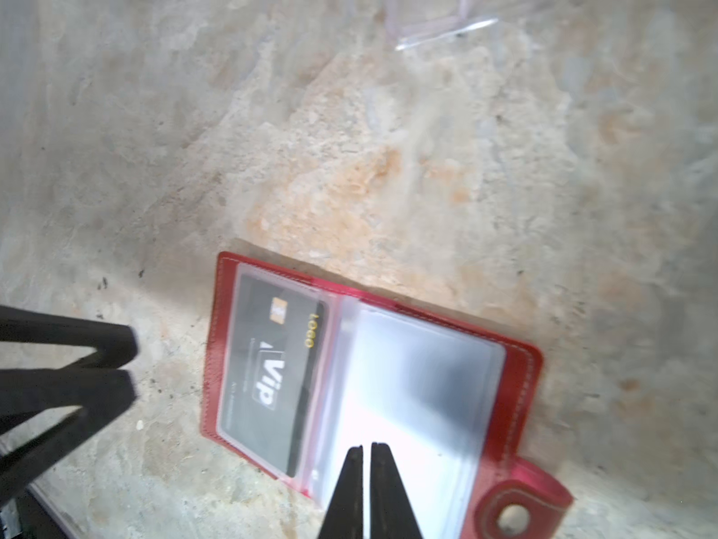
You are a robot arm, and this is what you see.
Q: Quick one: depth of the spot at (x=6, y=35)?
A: The spot at (x=6, y=35) sits about 300 millimeters away.
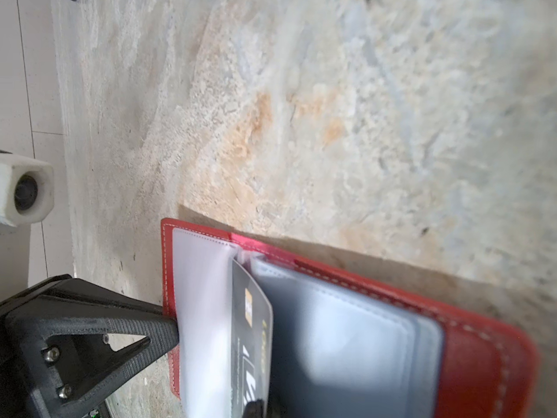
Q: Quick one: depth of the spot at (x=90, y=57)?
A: The spot at (x=90, y=57) sits about 319 millimeters away.
